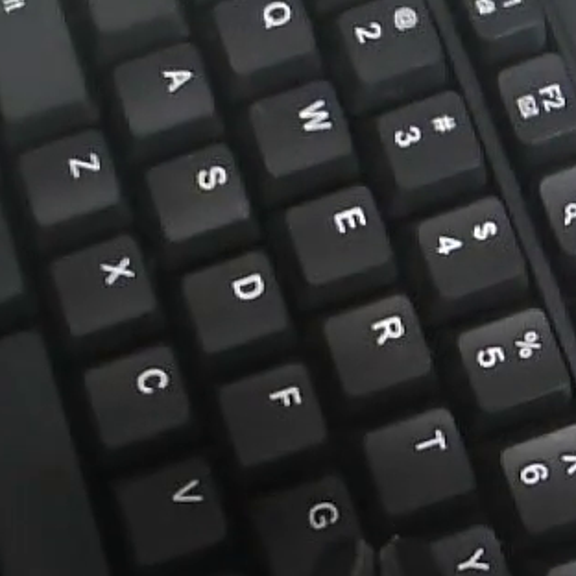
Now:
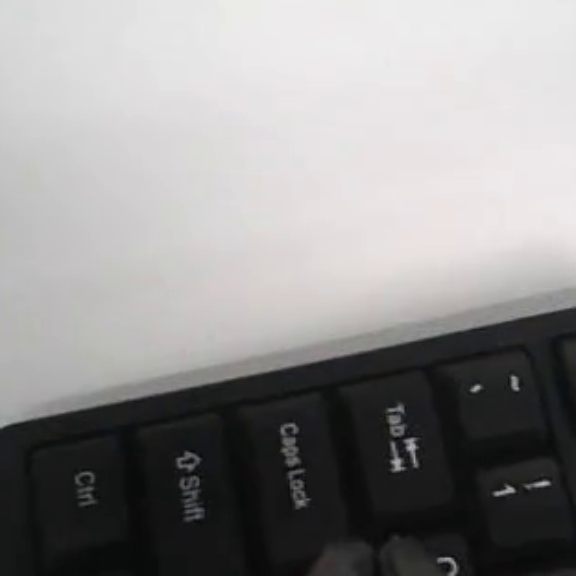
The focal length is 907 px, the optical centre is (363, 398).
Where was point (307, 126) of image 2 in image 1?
out of view
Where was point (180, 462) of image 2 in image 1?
out of view
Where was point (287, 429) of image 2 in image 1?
out of view
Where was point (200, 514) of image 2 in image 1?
[21, 1]
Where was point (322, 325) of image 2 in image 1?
out of view
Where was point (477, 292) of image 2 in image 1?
out of view
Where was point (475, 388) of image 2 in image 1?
out of view
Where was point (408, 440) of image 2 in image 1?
out of view
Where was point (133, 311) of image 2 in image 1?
out of view
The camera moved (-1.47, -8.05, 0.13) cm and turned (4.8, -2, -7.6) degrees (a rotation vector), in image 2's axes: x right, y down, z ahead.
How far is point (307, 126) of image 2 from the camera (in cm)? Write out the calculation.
Same point in image 1: out of view, so can't triangulate
Depth ≈ 19.7 cm
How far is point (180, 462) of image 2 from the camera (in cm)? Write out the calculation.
Same point in image 1: out of view, so can't triangulate
Depth ≈ 16.3 cm
